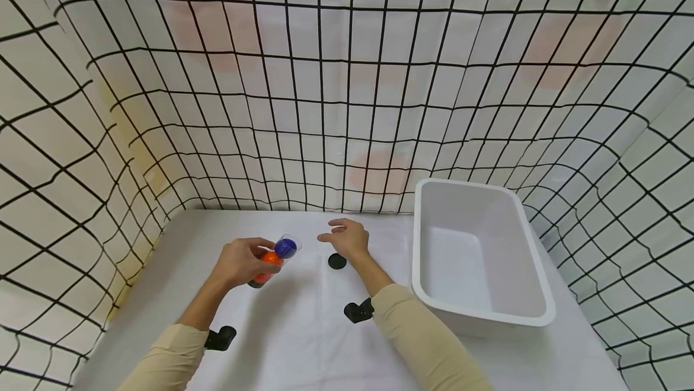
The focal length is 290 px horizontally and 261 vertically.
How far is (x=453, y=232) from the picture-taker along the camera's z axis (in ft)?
2.50

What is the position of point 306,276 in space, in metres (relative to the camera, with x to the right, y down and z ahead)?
(-0.097, 0.214, 0.682)

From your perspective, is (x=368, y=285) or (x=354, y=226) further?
(x=354, y=226)

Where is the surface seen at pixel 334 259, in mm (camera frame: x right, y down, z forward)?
(-30, 173, 695)

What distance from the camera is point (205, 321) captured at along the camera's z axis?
39.4 cm

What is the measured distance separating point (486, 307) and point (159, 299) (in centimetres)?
72.0

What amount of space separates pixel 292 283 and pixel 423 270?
307 millimetres

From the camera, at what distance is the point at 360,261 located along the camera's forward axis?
49.2 centimetres

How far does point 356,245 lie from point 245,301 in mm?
307

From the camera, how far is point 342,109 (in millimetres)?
565

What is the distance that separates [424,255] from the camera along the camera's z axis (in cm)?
68.1

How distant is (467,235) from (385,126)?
402 millimetres

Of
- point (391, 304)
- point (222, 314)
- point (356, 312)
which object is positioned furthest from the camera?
point (222, 314)

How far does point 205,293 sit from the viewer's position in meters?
0.41

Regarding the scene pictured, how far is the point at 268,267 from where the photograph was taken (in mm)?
523

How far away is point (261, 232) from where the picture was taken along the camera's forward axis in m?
0.77

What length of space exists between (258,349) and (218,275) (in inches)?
9.36

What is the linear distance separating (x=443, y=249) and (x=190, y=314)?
1.944 feet

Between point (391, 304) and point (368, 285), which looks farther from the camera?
point (368, 285)

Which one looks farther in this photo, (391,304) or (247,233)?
(247,233)

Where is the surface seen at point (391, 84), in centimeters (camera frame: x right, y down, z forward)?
(8.2, -22.6, 52.1)

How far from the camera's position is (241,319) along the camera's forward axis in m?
0.60

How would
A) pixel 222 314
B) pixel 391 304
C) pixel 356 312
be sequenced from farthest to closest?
pixel 222 314, pixel 356 312, pixel 391 304
